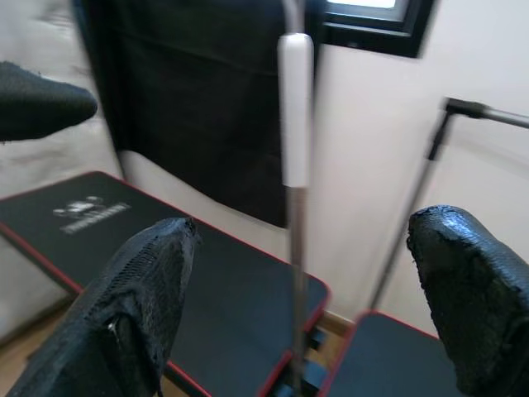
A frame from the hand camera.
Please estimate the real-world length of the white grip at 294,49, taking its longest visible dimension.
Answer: 125 mm
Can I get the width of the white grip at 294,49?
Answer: 25 mm
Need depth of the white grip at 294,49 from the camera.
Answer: 250 mm
